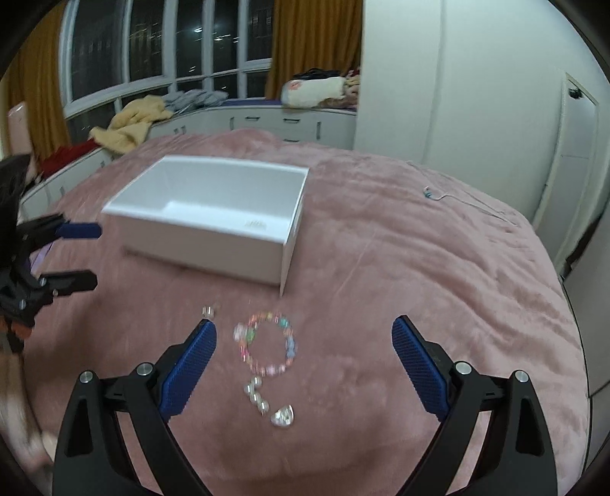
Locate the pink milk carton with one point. I'd need a view that shows the pink milk carton, and this one doesn't.
heart charm visible? Reply YES or NO. YES
Say which is nearer to the lens: the surface at x=288, y=164 or the surface at x=431, y=387. Reply in plain English. Pretty sure it's the surface at x=431, y=387.
What distance separates the surface at x=436, y=318 from the camera? Reply in plain English. Depth: 25.9 cm.
